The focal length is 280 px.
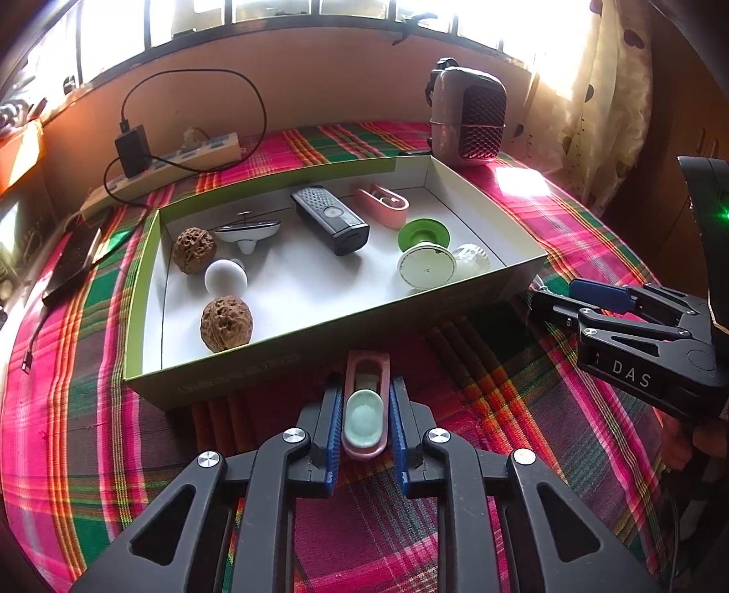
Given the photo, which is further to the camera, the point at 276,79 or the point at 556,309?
the point at 276,79

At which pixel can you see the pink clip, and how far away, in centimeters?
[366, 402], 10.3 centimeters

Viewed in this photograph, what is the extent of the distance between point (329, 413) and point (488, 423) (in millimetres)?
80

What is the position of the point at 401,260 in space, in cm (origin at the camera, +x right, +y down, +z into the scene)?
(2.0, -2.7, 15.2)

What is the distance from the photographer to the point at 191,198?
0.556ft

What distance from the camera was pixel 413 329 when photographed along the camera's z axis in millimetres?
142

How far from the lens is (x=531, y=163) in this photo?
57.4cm

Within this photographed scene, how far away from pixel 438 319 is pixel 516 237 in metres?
0.090

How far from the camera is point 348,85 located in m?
0.375

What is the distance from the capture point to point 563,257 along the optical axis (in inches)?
8.15

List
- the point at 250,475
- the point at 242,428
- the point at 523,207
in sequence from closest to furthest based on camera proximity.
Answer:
the point at 250,475 < the point at 242,428 < the point at 523,207

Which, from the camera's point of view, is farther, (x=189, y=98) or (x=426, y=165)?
(x=189, y=98)

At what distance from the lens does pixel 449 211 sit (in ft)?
0.748

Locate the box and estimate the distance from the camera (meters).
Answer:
(319, 329), 0.108 meters

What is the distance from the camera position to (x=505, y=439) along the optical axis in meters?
0.113

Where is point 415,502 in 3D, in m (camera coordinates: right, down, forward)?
(0.022, 0.081, 0.096)

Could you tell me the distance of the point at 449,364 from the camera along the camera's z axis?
0.456 feet

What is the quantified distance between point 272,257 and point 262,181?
2.58 inches

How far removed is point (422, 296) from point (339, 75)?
18.22 inches
